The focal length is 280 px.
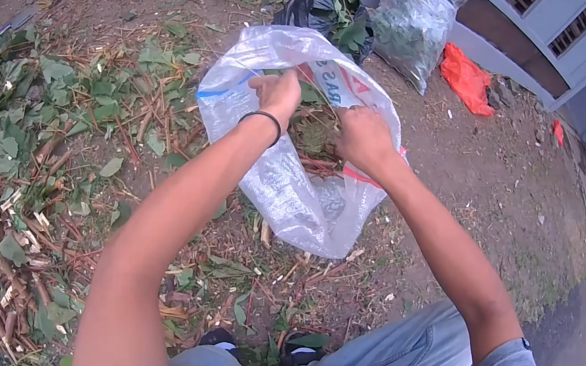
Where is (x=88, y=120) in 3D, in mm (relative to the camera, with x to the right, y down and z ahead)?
(-588, -167, 621)

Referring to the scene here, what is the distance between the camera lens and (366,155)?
0.361m

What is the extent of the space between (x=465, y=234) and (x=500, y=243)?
1196mm

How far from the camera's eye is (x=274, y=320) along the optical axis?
2.101ft

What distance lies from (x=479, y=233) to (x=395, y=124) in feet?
3.372

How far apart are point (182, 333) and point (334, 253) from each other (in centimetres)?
41.5

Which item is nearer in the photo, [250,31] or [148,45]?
[250,31]

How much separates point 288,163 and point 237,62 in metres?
0.201

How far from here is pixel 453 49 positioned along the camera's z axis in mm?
1470

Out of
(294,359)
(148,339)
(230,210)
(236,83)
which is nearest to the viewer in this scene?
(148,339)

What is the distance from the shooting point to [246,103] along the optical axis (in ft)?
1.594

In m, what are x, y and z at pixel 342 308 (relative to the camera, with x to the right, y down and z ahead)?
(0.140, 0.363, 0.728)

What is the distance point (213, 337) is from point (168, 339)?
10.7cm

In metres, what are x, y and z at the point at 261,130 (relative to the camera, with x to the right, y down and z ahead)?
(-0.038, -0.064, 0.329)

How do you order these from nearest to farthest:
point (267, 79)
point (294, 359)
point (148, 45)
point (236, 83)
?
point (267, 79) → point (236, 83) → point (294, 359) → point (148, 45)

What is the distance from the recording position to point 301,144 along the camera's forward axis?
564mm

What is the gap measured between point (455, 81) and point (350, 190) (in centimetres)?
152.4

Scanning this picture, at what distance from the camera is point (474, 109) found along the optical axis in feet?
4.892

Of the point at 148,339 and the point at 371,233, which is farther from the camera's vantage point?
the point at 371,233

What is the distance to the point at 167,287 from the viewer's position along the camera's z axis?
0.579 metres

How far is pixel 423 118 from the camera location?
119.4cm

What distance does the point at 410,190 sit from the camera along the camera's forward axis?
327mm

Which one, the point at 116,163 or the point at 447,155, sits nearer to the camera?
the point at 116,163
